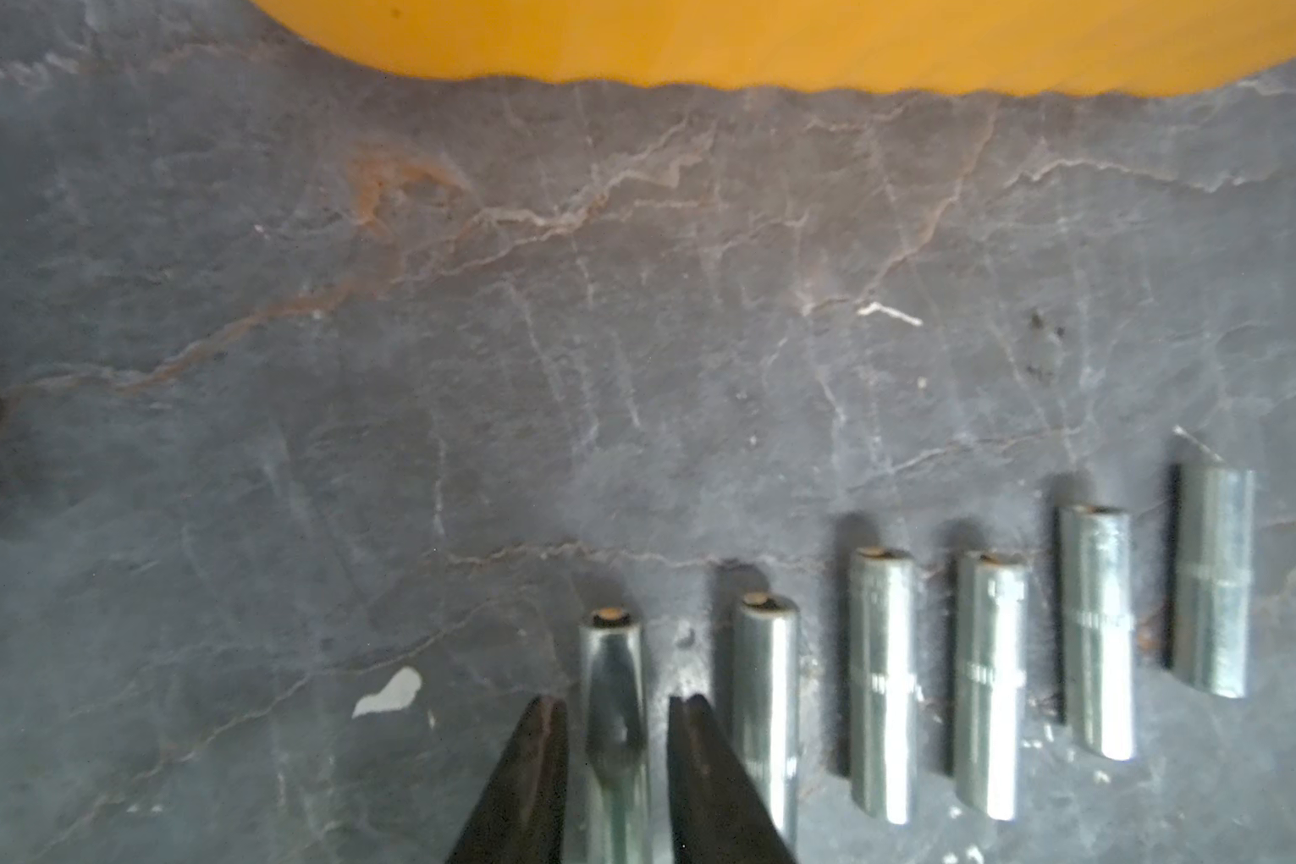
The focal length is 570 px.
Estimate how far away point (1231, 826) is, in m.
0.13
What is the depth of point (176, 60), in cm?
9.3
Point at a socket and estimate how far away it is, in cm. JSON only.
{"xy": [614, 702], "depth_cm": 9.7}
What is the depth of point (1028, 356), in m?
0.12
